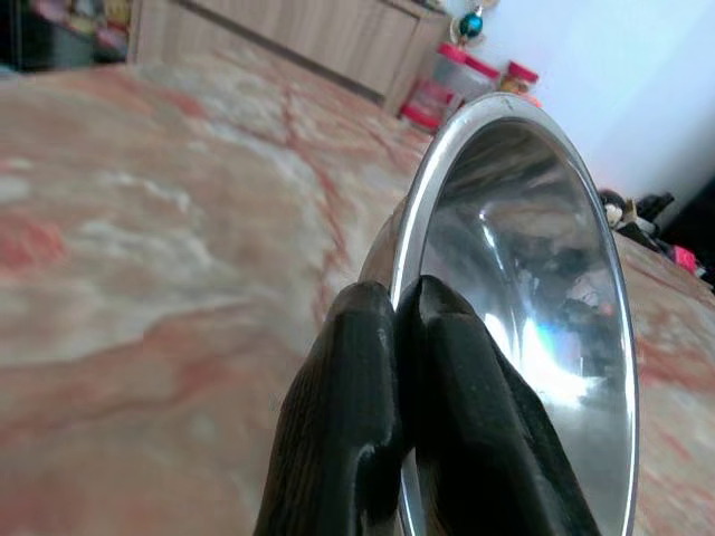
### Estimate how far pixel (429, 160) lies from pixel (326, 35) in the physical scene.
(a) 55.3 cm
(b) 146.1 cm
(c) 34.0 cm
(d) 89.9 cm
d

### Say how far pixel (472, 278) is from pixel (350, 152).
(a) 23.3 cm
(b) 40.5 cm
b

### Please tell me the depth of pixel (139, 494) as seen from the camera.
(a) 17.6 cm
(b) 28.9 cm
a

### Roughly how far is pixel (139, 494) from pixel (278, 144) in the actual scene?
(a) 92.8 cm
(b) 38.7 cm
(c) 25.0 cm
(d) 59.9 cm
b

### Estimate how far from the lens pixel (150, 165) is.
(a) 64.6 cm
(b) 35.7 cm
b

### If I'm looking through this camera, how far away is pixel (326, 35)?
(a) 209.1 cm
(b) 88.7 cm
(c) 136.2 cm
b

